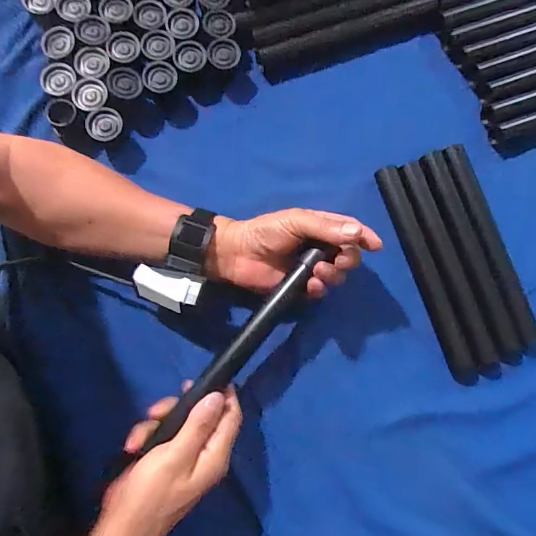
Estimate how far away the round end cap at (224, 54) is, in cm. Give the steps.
Opposite edges: (207, 53), (241, 53)
True size ≈ 3.6 cm
Size in pixels = 241 - 207 = 34 px
Focal length ≈ 410 px
Distance = focal length · true size / size in pixels = 410 · 3.6 / 34 = 43.4 cm
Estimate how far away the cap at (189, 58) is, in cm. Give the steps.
Opposite edges: (172, 56), (207, 56)
True size ≈ 3.6 cm
Size in pixels = 207 - 172 = 35 px
Distance = focal length · true size / size in pixels = 410 · 3.6 / 35 = 42.2 cm
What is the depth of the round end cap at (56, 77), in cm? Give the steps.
Opposite edges: (40, 79), (76, 79)
True size ≈ 3.7 cm
Size in pixels = 76 - 40 = 36 px
Distance = focal length · true size / size in pixels = 410 · 3.7 / 36 = 42.1 cm
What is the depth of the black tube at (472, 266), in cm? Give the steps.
Opposite edges: (439, 150), (526, 355)
True size ≈ 23.3 cm
Size in pixels = √((526 - 439)² + (355 - 150)²) = 223 px
Distance = focal length · true size / size in pixels = 410 · 23.3 / 223 = 42.8 cm
